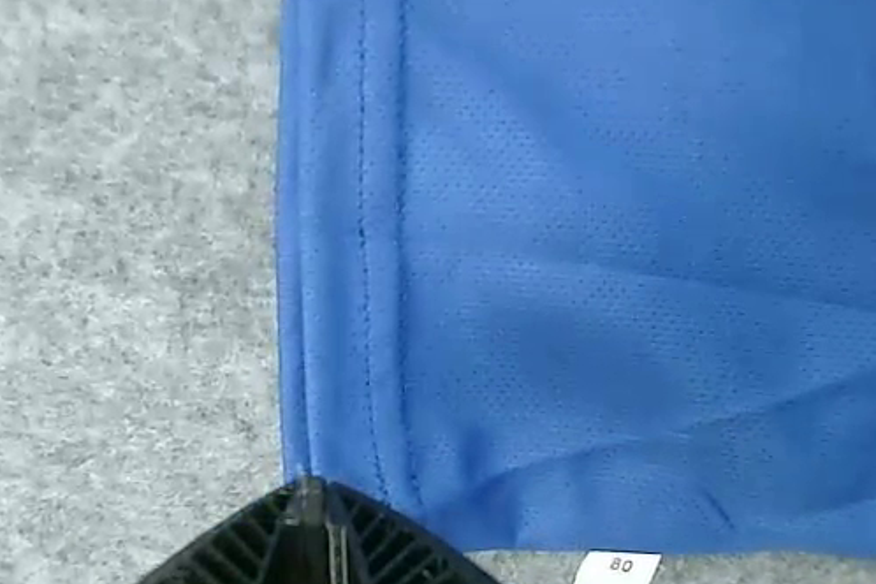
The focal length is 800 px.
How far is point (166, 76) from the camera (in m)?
0.149
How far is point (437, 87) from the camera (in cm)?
13.9
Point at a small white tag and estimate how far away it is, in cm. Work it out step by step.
Position in the image: (620, 574)
Endpoints: (576, 574), (652, 580)
Span in the image = sqrt((652 - 576)^2 + (580 - 574)^2) = 76 px
Physical span ≈ 1.5 cm
Distance from the camera = focal length * physical span / span in the image = 800 * 1.5 / 76 = 15.8 cm
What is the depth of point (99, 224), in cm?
15.6
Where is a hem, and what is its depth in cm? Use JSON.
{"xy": [342, 301], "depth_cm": 14.3}
